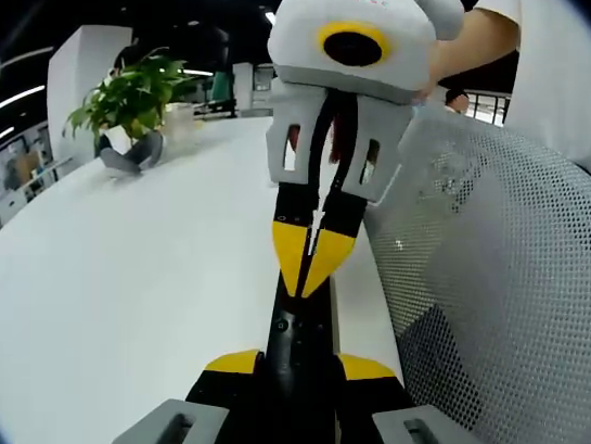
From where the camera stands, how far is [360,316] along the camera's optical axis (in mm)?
146

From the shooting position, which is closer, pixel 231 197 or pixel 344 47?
pixel 344 47

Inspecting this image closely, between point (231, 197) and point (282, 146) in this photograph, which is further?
point (231, 197)

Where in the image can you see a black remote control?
(302,367)

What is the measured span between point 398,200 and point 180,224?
0.823 ft

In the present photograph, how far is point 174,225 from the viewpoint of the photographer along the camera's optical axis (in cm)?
24.4

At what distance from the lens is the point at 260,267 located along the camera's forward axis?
188 millimetres

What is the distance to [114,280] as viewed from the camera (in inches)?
6.37

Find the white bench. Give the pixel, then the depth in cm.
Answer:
(139, 286), 16.1 cm

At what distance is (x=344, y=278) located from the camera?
0.178 m

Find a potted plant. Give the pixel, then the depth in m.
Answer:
(130,106), 0.396 m

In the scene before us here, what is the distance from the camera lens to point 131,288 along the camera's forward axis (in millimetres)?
157

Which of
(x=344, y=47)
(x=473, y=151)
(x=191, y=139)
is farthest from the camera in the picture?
(x=191, y=139)

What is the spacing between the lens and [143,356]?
0.107 m

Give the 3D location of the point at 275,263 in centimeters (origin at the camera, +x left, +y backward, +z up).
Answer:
(1.7, -19.3, -3.5)

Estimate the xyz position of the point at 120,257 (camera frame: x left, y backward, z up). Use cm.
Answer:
(18.7, -19.0, -3.4)

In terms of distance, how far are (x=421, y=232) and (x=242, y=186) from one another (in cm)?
25.6

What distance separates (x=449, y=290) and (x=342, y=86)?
6.41 inches

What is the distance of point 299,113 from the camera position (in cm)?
11.5
